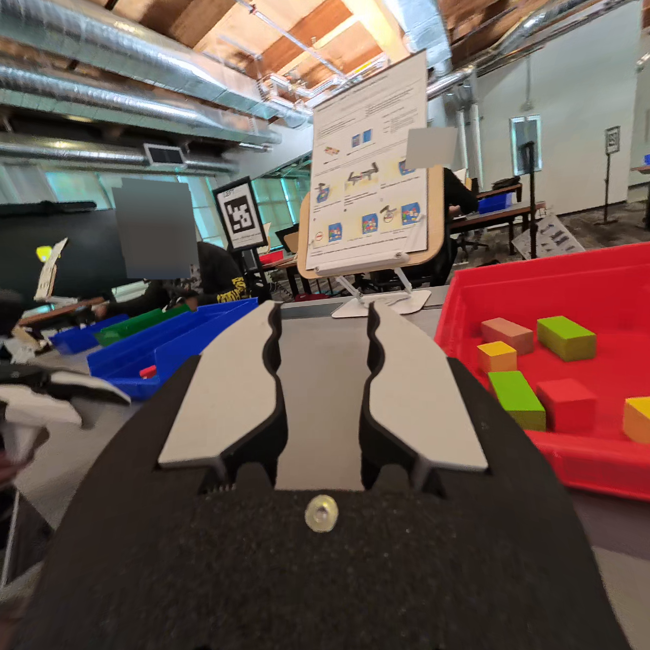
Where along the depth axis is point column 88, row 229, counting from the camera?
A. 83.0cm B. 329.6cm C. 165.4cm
B
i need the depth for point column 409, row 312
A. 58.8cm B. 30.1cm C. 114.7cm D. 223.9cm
A
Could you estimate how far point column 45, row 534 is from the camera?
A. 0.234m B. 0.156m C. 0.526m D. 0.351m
C
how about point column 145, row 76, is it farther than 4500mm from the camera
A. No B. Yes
A
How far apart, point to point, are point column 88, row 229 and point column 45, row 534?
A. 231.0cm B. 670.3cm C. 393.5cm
C
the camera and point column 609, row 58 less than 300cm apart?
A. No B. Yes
A
